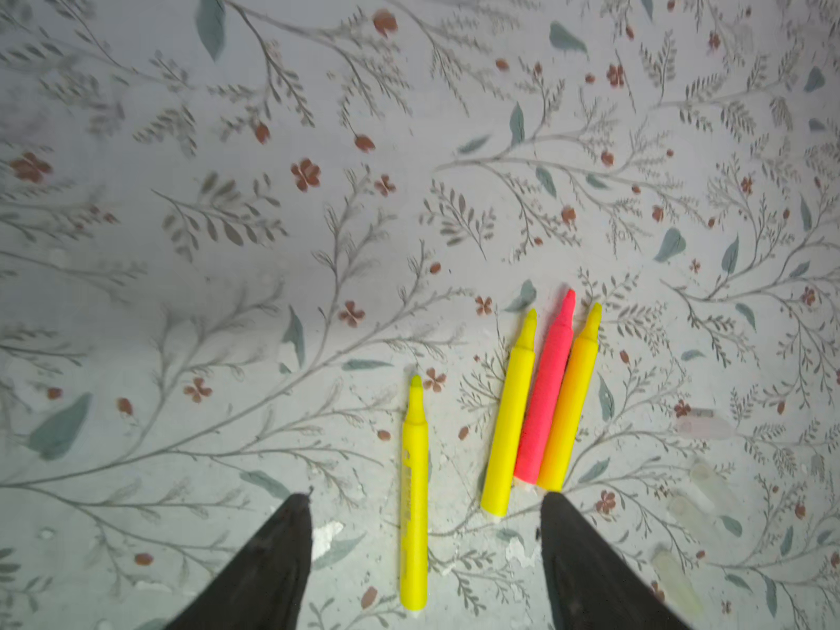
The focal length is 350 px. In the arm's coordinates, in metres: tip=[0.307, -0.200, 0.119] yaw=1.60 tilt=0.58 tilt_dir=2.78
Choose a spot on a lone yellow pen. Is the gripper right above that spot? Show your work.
Lone yellow pen: at (415, 479)
Spot straight below the gripper: (377, 419)
Offset right in the picture ≈ 0.020 m
Offset up in the picture ≈ -0.031 m
Picture right, in the arm's axes = (cos(yaw), sin(yaw)) = (cos(1.60), sin(1.60)) = (-0.029, 1.000)
Picture up, in the arm's axes = (-sin(yaw), cos(yaw)) = (-1.000, -0.029)
Move = offset right * picture right + offset up * picture up = 0.020 * (-0.029, 1.000) + (-0.031) * (-1.000, -0.029) = (0.030, 0.021) m
New position = tip + move = (0.307, -0.200) + (0.030, 0.021) = (0.337, -0.179) m
Distance to move = sqrt(0.030^2 + 0.021^2) = 0.037 m
Lined up (within 0.02 m)? 0.037 >= 0.02, so no
